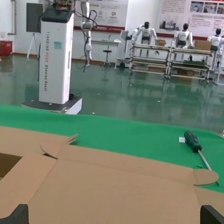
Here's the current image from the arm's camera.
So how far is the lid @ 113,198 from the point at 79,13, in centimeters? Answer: 262.3 centimeters
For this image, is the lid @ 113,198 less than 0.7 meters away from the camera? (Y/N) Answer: Y
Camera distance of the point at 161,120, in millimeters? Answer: Roughly 3387 millimeters.
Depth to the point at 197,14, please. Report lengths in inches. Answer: Approximately 248.6 inches.
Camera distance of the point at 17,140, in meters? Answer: Depth: 0.569 meters.
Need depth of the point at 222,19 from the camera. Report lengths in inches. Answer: I'd estimate 246.7 inches.
